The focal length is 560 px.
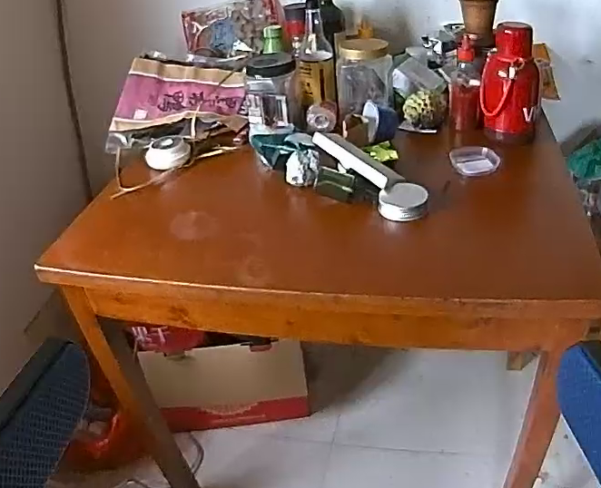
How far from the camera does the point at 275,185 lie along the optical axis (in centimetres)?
87.3

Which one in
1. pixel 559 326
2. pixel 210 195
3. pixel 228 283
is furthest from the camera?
pixel 210 195

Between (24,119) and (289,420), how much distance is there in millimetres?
1010

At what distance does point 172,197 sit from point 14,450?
820mm

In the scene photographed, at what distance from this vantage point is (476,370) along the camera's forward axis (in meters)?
1.426

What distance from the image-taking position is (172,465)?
1.071 m

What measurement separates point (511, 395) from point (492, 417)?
0.297ft

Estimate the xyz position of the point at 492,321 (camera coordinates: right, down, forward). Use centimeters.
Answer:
(22.4, 9.4, 62.3)

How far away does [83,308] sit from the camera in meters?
0.805

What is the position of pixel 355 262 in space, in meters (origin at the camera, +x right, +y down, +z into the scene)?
(0.068, 0.023, 0.692)

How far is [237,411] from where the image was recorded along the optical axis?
132.6cm

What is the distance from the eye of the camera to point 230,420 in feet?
4.430

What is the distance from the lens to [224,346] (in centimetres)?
118.8

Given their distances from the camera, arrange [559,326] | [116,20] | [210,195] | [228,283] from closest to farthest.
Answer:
1. [559,326]
2. [228,283]
3. [210,195]
4. [116,20]

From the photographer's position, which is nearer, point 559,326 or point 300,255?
point 559,326

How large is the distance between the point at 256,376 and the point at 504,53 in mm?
860

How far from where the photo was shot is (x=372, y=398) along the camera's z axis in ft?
4.594

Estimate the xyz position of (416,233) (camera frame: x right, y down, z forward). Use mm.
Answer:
(153, -13, 726)

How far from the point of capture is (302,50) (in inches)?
41.42

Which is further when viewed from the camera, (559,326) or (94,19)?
(94,19)

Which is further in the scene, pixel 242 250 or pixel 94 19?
pixel 94 19

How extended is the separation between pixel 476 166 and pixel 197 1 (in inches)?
31.16

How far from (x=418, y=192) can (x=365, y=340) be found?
0.734ft
